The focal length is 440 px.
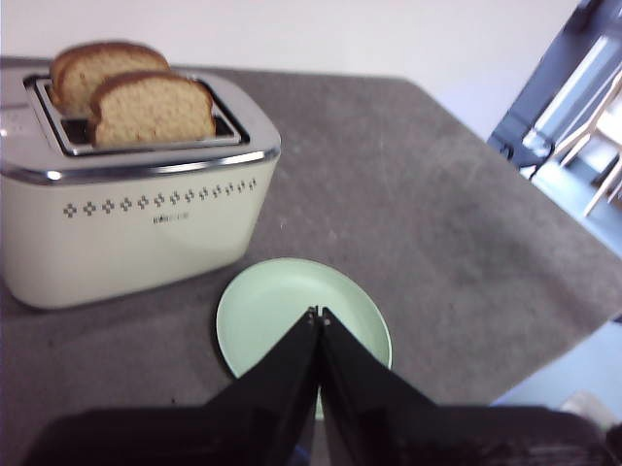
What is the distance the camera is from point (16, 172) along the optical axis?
0.307m

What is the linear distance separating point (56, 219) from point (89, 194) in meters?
0.032

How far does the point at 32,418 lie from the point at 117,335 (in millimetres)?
97

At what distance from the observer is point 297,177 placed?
726 mm

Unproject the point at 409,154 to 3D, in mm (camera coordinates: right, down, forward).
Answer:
(189, -163, 913)

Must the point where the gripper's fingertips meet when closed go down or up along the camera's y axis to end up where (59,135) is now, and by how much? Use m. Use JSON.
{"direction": "up", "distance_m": 0.103}

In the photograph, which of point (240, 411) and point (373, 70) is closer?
point (240, 411)

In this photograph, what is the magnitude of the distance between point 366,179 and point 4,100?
0.556m

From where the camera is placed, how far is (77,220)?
13.65 inches

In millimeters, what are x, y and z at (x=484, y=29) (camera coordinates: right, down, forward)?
(485, -597, 1295)

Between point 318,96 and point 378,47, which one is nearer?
point 318,96

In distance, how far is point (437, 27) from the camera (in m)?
1.181

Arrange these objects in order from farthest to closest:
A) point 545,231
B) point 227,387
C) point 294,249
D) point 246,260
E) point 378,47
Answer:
point 378,47
point 545,231
point 294,249
point 246,260
point 227,387

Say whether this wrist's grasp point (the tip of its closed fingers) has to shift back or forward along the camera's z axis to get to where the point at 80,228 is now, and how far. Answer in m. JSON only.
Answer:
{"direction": "forward", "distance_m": 0.221}

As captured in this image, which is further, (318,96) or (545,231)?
(318,96)

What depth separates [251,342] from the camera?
0.473 m

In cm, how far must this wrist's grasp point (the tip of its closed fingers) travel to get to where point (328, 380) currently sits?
3.1

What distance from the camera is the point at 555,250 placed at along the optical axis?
2.741 feet

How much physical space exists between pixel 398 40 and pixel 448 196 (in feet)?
1.709

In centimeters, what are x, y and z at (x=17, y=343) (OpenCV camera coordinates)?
(-27.2, 9.9, 39.9)

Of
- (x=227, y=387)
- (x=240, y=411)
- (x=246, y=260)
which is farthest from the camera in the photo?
(x=246, y=260)

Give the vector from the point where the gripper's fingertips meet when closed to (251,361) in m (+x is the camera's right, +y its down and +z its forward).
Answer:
(-0.069, 0.105, 0.323)

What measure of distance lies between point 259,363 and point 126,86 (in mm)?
320

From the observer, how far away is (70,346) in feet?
1.355

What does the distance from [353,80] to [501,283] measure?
25.39 inches

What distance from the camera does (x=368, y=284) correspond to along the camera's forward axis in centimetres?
59.8

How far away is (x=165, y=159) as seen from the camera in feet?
1.193
